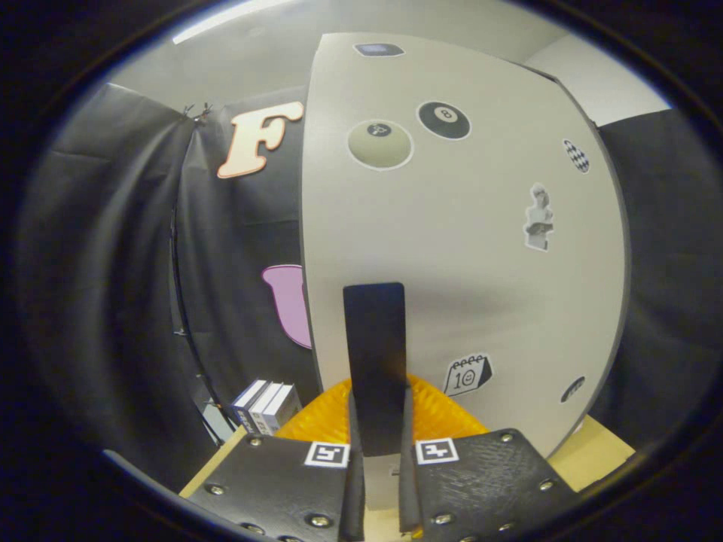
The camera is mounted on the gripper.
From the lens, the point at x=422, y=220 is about 17.2 centimeters away.
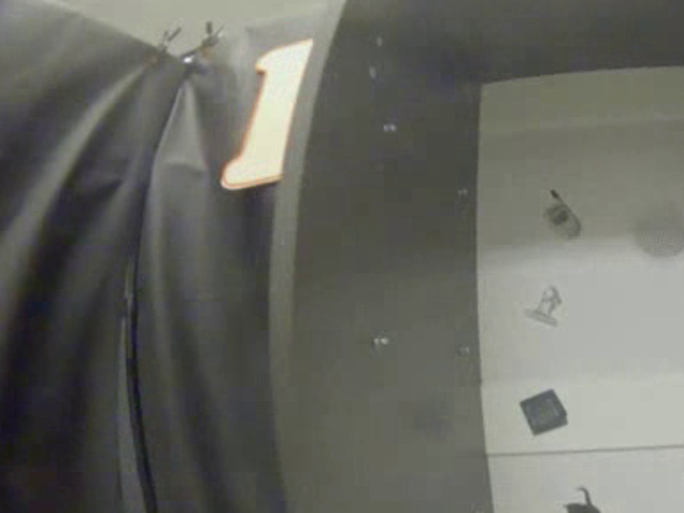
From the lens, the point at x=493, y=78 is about 66.2 centimeters away.
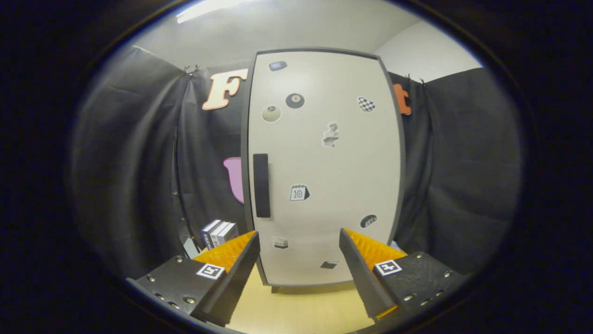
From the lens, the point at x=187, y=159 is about 79.9 centimeters away.
